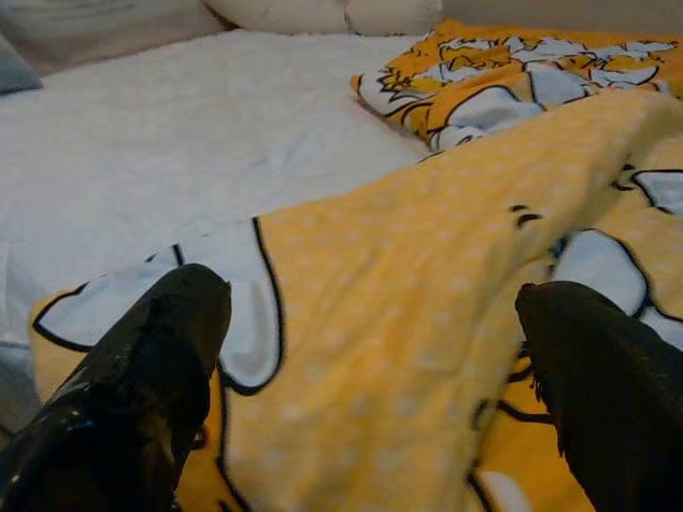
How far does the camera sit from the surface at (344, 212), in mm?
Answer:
~382 mm.
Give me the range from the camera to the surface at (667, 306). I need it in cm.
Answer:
~26.9 cm.
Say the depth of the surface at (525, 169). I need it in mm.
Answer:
~342 mm.
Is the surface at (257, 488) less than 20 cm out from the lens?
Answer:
Nope.
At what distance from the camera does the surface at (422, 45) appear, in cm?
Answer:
~100.5 cm.
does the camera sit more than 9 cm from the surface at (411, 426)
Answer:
Yep.
